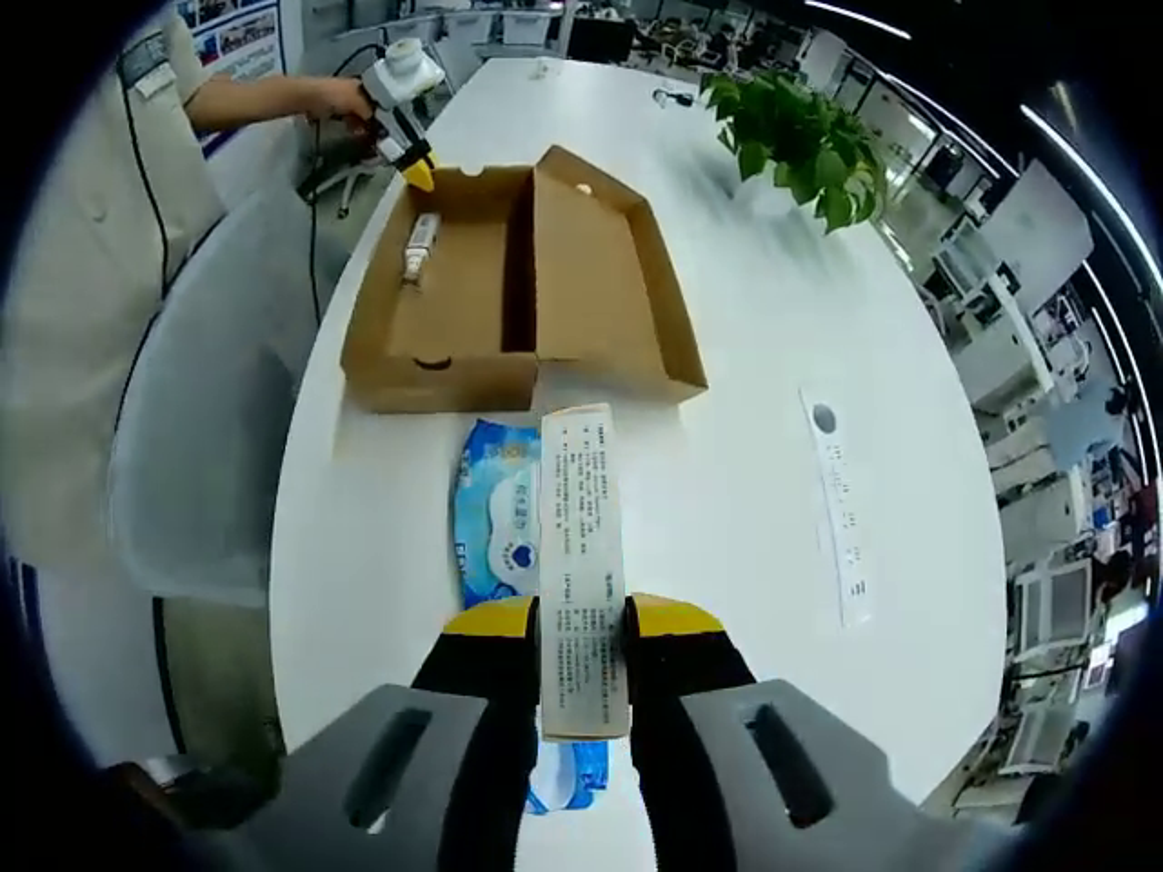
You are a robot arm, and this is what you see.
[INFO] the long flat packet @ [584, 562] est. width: 2.6 cm
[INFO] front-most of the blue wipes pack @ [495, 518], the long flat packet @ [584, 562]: the long flat packet
